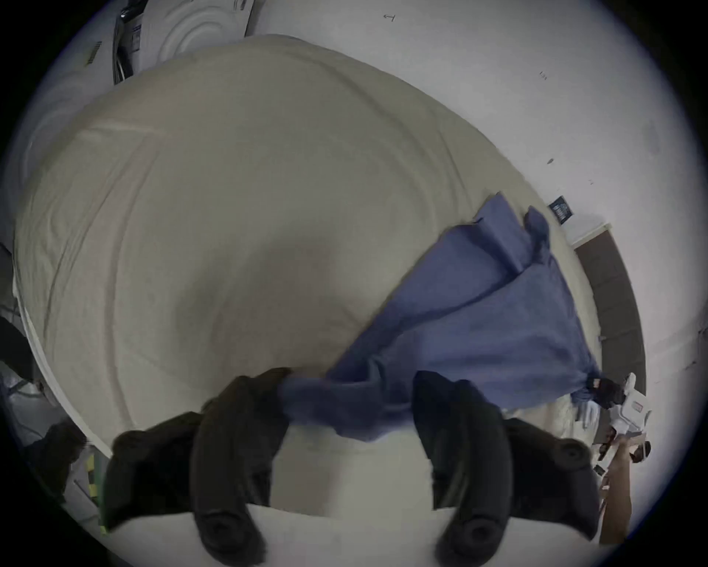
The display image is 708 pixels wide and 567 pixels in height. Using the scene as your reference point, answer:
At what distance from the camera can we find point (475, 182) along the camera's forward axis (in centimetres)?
29.9

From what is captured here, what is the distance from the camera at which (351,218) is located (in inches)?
6.39

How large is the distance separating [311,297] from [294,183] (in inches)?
3.75

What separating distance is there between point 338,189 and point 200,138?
0.508 ft

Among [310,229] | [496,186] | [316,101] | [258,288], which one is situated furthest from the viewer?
[496,186]

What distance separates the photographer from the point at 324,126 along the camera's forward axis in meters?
0.197

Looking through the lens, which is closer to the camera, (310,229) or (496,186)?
(310,229)

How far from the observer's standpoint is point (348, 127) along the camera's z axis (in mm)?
212

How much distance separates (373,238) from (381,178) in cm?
7.7

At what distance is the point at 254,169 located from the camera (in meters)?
0.145

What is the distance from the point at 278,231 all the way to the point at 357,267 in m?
0.062

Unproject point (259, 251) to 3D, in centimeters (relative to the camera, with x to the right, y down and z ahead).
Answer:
(-6.3, -2.2, 12.8)

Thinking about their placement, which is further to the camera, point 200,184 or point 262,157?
point 262,157

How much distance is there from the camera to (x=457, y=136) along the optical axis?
0.401m

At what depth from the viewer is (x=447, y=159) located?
28.7 centimetres

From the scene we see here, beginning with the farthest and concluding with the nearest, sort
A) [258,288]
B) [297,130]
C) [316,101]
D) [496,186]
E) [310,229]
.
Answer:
[496,186] > [316,101] > [297,130] > [310,229] > [258,288]

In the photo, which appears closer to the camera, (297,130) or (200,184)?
(200,184)

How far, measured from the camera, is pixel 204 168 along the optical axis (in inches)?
5.05

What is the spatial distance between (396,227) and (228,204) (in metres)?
0.139

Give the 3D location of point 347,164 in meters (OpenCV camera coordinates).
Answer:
(-0.006, -0.118, 0.184)

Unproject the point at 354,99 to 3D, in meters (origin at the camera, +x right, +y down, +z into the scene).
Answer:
(0.000, -0.304, 0.257)

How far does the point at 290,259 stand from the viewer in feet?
0.443

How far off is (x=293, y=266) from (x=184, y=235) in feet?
0.273
